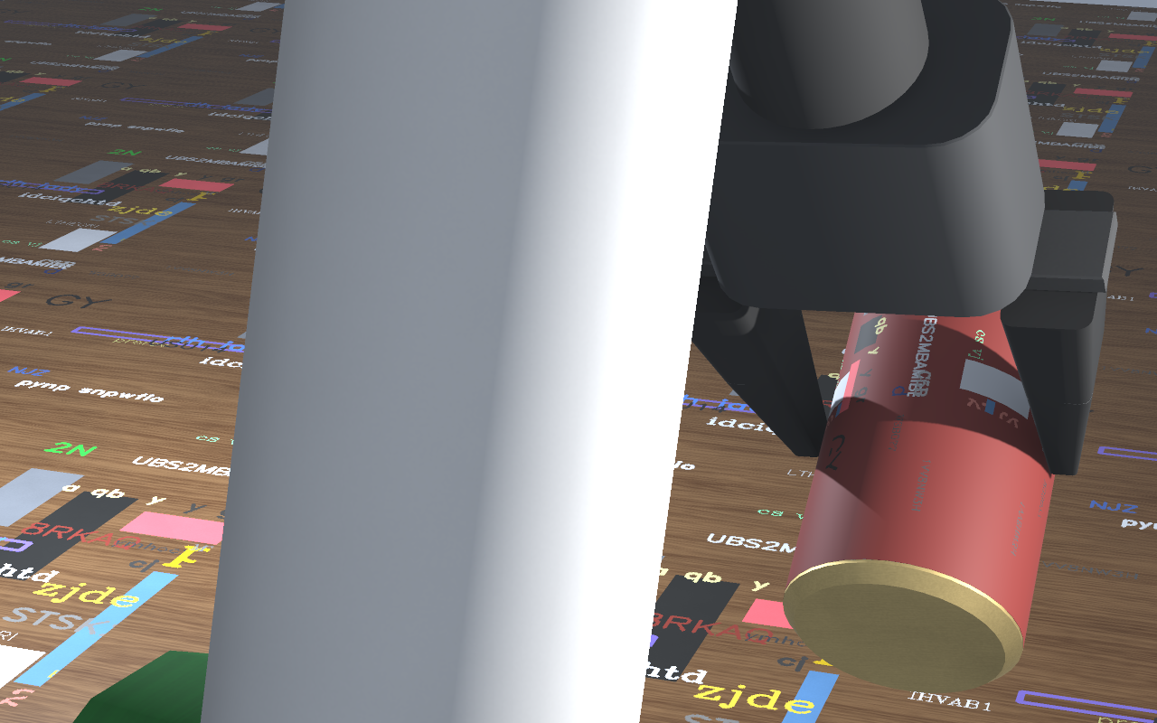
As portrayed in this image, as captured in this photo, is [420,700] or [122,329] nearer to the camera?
[420,700]

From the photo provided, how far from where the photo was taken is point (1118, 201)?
5.827ft

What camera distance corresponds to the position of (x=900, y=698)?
96.4 centimetres

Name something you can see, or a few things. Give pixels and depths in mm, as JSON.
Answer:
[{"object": "can", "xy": [923, 508], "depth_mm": 609}]

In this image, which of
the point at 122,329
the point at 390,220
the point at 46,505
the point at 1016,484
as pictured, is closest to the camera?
the point at 390,220

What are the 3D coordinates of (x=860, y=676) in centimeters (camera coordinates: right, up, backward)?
(7.9, -8.9, -64.7)

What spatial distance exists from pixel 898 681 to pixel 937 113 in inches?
7.62

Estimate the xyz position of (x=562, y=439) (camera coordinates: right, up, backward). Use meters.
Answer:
(-0.003, -0.013, -0.377)

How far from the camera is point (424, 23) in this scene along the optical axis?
0.37m

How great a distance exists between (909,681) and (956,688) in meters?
0.01

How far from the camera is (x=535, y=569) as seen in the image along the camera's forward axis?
378 mm

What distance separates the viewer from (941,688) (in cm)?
64.0

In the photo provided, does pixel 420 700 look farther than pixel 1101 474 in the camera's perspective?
No

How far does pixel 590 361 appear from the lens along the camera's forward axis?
377 millimetres

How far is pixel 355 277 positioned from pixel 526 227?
29mm

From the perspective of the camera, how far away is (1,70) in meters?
2.22

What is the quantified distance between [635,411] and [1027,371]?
0.730ft

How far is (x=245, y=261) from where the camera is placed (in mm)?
1588
